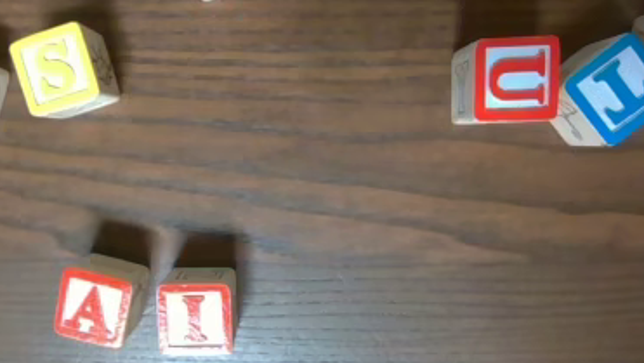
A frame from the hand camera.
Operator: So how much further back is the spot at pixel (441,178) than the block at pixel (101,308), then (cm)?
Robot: 3.5 cm
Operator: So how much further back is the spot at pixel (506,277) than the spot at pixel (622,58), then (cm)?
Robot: 3.5 cm
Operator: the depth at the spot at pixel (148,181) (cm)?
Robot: 24.4 cm
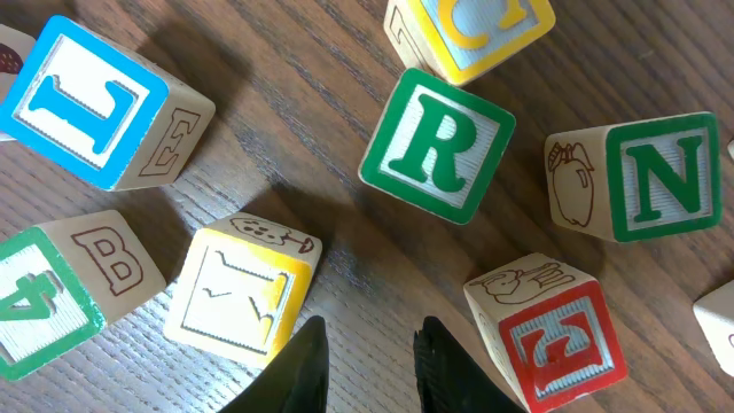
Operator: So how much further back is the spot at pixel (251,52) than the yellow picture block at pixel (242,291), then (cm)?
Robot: 2.3 cm
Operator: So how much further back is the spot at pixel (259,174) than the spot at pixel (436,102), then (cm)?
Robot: 3.0 cm
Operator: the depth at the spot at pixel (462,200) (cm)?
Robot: 9.1 cm
